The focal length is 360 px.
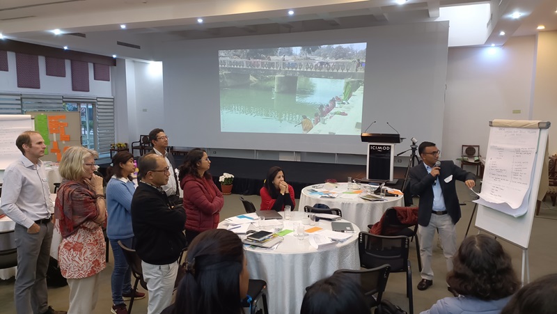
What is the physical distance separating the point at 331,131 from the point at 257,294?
23.7ft

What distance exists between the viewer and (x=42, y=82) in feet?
32.3

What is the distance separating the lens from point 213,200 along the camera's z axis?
3.39 metres

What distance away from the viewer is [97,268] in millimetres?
2729

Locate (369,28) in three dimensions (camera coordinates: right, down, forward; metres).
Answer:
(2.21, -3.14, 8.73)

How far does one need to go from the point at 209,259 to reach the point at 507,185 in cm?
329

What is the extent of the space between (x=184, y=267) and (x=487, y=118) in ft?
32.1

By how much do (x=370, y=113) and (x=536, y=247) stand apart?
4.88 metres

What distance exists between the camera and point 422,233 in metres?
3.70

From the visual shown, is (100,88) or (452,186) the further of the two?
(100,88)

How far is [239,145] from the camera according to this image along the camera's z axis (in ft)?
34.4

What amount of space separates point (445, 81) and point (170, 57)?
311 inches

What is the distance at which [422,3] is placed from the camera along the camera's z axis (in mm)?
6680

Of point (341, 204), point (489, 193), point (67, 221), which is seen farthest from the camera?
point (341, 204)

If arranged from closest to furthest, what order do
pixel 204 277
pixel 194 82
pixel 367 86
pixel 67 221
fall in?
pixel 204 277 < pixel 67 221 < pixel 367 86 < pixel 194 82

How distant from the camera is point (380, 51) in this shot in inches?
343

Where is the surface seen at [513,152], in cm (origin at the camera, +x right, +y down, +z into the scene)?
(223, -4, 340)

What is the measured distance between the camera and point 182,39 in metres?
11.5

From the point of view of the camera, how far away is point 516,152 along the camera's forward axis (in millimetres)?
3373

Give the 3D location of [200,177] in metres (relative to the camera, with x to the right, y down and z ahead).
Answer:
(-0.73, 0.19, 3.37)

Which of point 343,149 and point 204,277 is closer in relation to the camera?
point 204,277

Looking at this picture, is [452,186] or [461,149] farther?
[461,149]

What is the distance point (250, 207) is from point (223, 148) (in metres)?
6.73
